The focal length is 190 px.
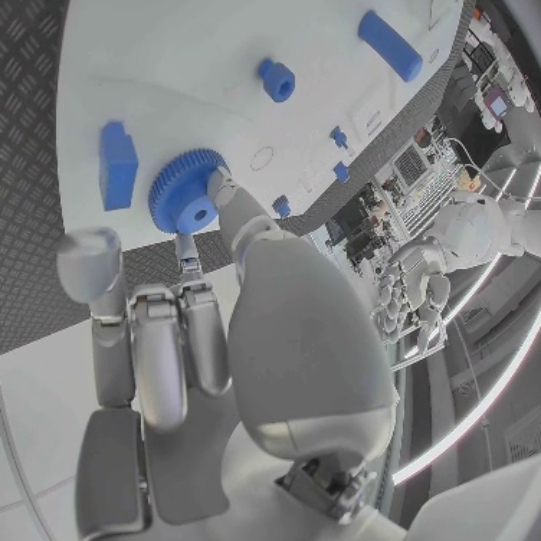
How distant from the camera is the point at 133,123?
0.059 meters

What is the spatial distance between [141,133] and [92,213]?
0.045m

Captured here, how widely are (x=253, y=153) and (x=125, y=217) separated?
0.339 ft

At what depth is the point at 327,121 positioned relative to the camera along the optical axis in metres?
0.169

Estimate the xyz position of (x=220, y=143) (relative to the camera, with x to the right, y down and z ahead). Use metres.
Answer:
(-0.031, -0.066, 0.112)

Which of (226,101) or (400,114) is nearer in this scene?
(226,101)

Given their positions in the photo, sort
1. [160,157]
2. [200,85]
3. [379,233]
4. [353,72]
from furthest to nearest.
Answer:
[379,233]
[353,72]
[160,157]
[200,85]

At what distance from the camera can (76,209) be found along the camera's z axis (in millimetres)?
62

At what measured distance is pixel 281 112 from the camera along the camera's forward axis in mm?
122

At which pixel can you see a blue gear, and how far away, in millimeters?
[184,196], 108 millimeters

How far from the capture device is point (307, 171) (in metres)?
0.242

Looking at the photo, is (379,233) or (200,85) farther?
(379,233)

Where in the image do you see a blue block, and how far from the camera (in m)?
[118, 163], 0.050 m

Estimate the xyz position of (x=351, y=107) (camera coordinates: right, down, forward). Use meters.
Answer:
(0.090, -0.136, 0.170)

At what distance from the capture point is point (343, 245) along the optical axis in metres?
1.802

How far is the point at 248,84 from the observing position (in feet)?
0.241

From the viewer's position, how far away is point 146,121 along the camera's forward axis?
6.4 cm

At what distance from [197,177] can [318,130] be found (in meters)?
0.133

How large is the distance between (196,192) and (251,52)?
0.071m
